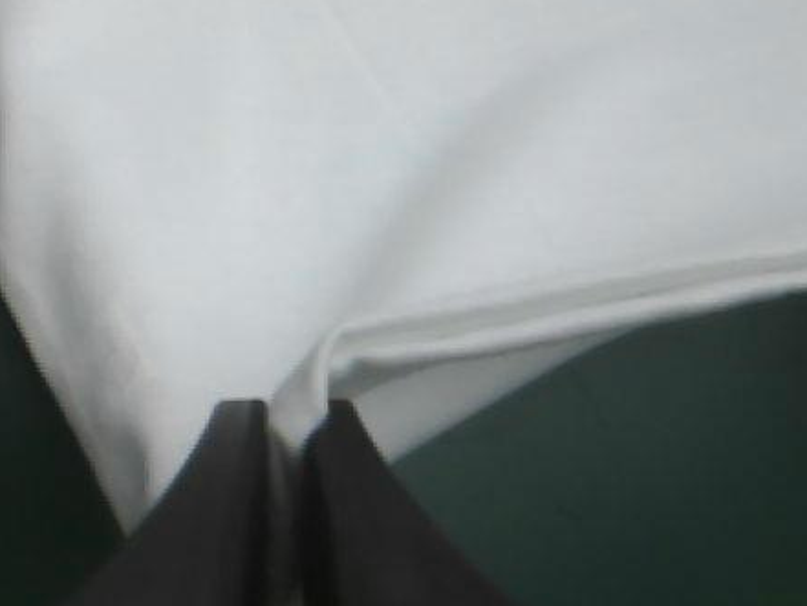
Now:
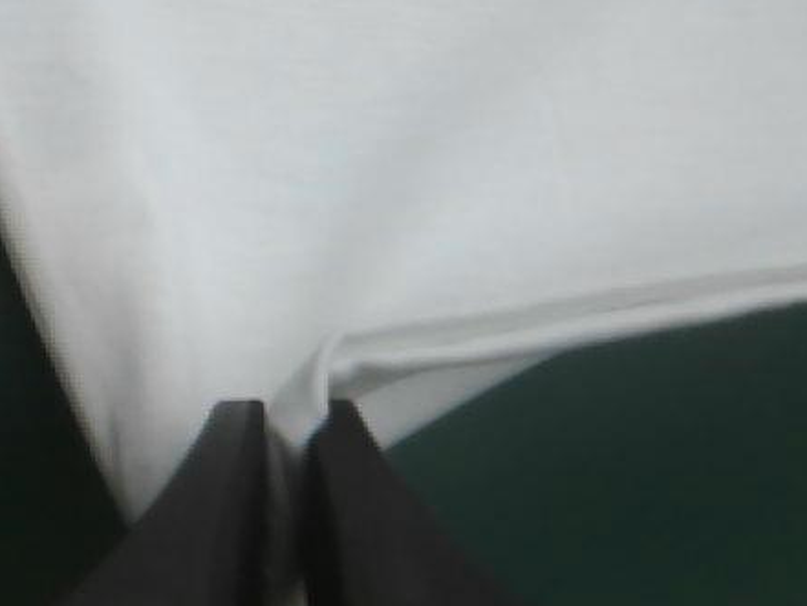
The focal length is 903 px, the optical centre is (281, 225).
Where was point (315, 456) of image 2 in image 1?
on the gripper
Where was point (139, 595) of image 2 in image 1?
on the gripper
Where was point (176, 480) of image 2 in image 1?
on the gripper
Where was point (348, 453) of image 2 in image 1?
on the gripper
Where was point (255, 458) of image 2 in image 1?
on the gripper
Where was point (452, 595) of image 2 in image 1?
on the gripper
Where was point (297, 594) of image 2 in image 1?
on the gripper
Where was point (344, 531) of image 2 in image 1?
on the gripper
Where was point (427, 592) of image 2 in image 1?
on the gripper
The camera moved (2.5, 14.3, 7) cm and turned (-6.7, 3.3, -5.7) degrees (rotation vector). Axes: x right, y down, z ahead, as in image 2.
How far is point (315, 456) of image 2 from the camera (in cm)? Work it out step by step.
Match in image 1: it moves with the camera, so can't triangulate
Depth ≈ 10.0 cm
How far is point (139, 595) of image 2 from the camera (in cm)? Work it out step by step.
Match in image 1: it moves with the camera, so can't triangulate
Depth ≈ 7.3 cm
